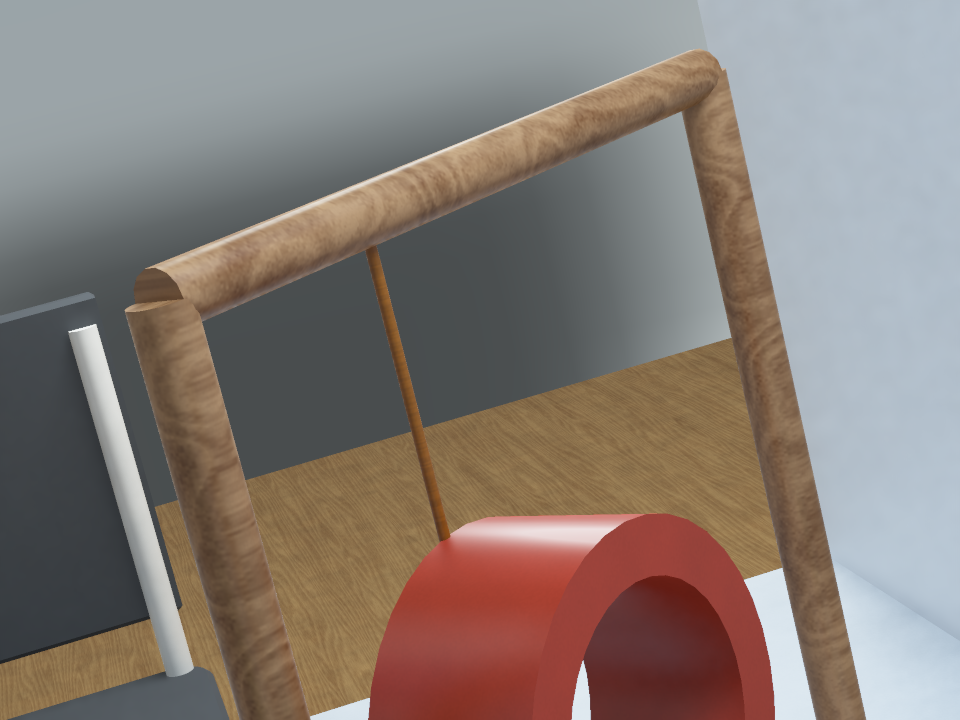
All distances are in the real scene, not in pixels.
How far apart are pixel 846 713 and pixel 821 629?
1.13 inches

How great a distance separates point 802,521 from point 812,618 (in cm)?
3.1

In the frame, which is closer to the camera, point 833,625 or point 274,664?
point 274,664

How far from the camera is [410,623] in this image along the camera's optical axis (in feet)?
1.722

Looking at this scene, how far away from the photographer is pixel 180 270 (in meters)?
0.477

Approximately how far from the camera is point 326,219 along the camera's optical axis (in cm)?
51.1

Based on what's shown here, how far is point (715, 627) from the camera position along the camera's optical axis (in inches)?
22.03

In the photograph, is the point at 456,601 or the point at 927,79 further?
the point at 927,79

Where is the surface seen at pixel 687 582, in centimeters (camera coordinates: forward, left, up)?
(54.6, -5.1, -5.5)

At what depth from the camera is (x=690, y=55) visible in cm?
63.9

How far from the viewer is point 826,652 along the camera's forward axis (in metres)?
0.679

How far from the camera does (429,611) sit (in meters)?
0.524

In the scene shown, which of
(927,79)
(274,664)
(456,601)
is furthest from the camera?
(927,79)

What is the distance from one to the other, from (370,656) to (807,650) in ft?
9.460

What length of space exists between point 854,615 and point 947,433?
148mm

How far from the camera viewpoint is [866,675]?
0.979 metres

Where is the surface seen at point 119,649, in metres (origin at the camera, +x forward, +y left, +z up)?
(3.877, 0.630, -0.506)

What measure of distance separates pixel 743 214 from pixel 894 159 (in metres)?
0.278

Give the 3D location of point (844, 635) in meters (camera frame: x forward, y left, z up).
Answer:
(0.681, -0.112, -0.085)

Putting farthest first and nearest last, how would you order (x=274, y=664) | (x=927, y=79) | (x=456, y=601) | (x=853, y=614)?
(x=853, y=614) > (x=927, y=79) > (x=456, y=601) > (x=274, y=664)

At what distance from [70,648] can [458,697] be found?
354.7cm

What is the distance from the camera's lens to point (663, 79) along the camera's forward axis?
622mm
